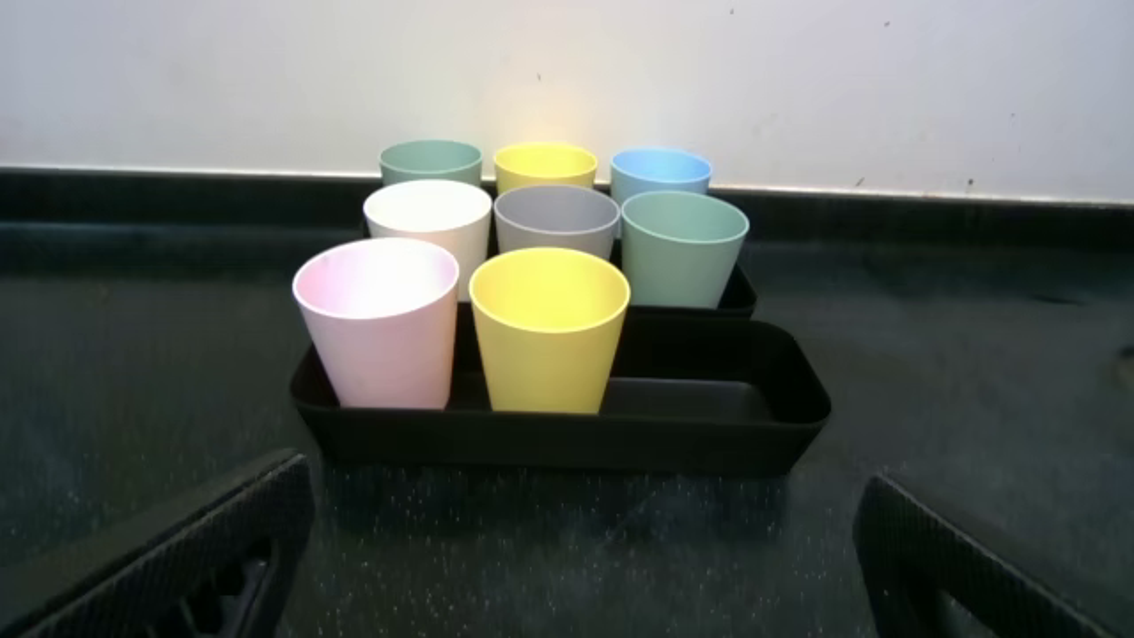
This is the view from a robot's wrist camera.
<question>The camera is staying still. Which way should the pink cup at (372, 286) move so it's centred from side to side in the photo? Return JSON.</question>
<answer>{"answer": "right"}</answer>
<question>Would the pink cup at (372, 286) be too wide to fit between fingers spread 3.2 centimeters apart? Return JSON.</question>
<answer>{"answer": true}</answer>
<question>In terms of the image's left and right, which way does the pink cup at (372, 286) go to reach the yellow cup at (550, 293)? Return JSON.</question>
<answer>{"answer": "right"}</answer>
